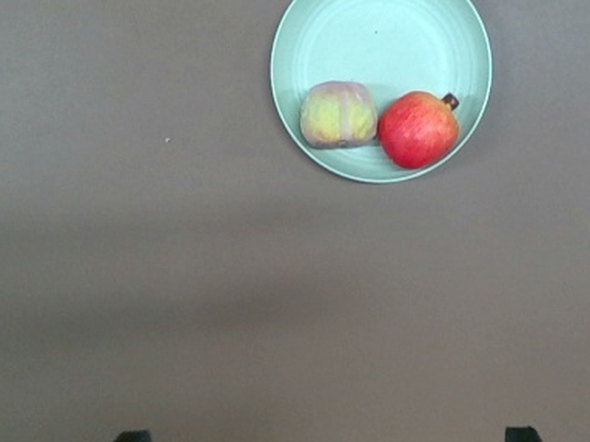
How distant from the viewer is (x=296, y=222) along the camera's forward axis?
66.2 centimetres

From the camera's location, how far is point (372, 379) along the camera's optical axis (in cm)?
68.3

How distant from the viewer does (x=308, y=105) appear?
57.9 cm

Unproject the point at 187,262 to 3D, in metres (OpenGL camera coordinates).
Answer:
(-0.119, -0.047, -0.688)

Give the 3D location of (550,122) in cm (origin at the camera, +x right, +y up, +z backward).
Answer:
(27.1, 10.5, -60.4)

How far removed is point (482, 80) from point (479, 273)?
8.22 inches

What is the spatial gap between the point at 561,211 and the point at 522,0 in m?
0.226

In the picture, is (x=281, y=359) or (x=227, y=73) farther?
(x=281, y=359)

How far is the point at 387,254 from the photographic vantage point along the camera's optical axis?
0.655 m

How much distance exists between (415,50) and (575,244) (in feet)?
0.897

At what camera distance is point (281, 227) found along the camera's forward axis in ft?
2.184

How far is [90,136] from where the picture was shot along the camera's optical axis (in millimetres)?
677

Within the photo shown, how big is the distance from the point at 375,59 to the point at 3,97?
0.402m

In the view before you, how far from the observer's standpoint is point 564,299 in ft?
2.083

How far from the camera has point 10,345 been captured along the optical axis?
736mm

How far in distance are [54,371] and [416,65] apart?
21.41 inches

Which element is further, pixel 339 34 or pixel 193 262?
pixel 193 262

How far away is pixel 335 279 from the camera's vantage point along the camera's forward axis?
668 mm

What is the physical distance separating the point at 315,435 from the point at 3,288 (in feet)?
1.300

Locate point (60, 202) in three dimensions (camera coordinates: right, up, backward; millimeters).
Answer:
(-257, 20, -695)
